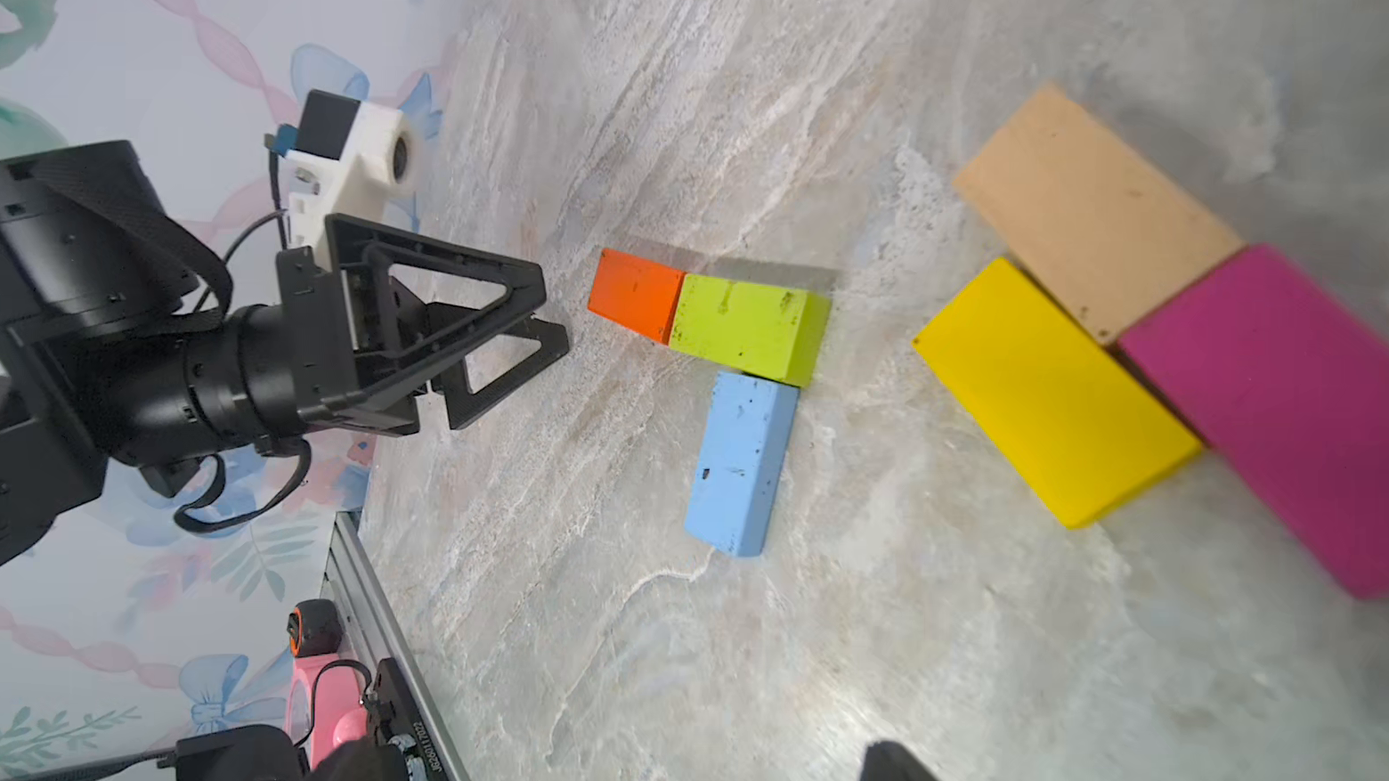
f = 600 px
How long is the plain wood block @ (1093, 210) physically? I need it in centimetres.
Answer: approx. 5.9 cm
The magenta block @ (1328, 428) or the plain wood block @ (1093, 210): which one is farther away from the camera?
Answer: the plain wood block
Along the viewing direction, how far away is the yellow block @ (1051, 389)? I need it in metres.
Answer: approx. 0.147 m
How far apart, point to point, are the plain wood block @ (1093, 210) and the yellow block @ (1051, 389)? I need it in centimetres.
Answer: approx. 4.1 cm
